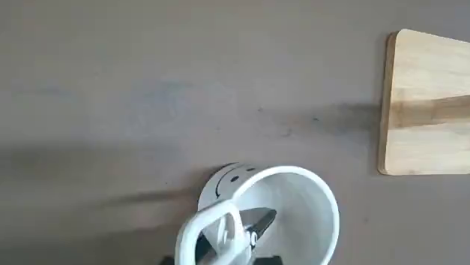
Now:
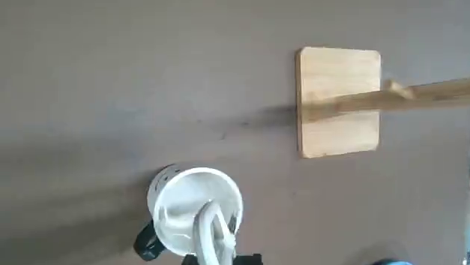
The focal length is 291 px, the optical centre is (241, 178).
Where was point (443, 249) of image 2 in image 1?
out of view
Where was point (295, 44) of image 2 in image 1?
[389, 26]
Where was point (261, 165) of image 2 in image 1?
[331, 177]
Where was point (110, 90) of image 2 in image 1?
[150, 53]
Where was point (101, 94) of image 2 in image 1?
[138, 56]
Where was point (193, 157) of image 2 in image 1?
[245, 155]
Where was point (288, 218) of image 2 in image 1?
[356, 250]
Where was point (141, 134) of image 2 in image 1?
[183, 117]
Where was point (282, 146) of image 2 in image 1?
[358, 156]
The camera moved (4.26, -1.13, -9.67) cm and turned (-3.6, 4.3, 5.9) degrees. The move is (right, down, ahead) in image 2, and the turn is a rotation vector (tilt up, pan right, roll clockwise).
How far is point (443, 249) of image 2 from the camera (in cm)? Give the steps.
Same point in image 1: out of view, so can't triangulate
Depth: about 63.8 cm
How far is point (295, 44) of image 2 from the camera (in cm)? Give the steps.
Same point in image 1: (389, 26)
Lens distortion: small
Corrected for the turn = (389, 26) rotated by (3.6, -4.3, -5.9) degrees = (350, -6)
Shift in x = 350 - 295 = 55 px
Pixels from centre = 350 - 241 = 109 px
Depth = (focal length * move right - pixels from centre * move ahead) / shift = (291 * 4.26 - 109 * (-9.67)) / 55 = (1239.66 - (-1054.03)) / 55 = 2293.69 / 55 = 41.7 cm
